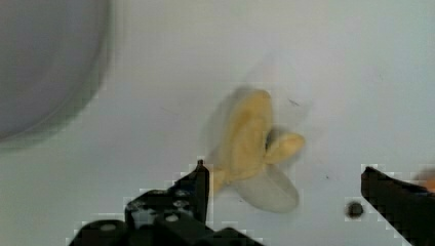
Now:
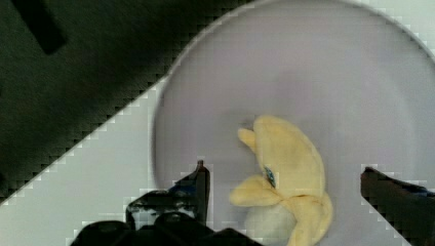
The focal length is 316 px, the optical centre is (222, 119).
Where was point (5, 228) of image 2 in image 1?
out of view
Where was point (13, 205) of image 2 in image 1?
out of view
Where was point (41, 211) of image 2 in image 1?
out of view
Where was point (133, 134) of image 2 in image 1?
out of view
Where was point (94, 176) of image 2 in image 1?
out of view
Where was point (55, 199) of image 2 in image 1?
out of view
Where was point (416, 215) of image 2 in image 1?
on the gripper
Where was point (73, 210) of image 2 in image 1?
out of view
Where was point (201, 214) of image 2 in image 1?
on the gripper
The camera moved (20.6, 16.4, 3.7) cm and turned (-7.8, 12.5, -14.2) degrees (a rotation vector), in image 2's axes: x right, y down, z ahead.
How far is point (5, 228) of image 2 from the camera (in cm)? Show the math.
Same point in image 1: out of view, so can't triangulate
Depth by eye ≈ 24.1 cm
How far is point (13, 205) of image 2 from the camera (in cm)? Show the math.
Same point in image 1: out of view, so can't triangulate
Depth by eye ≈ 24.3 cm
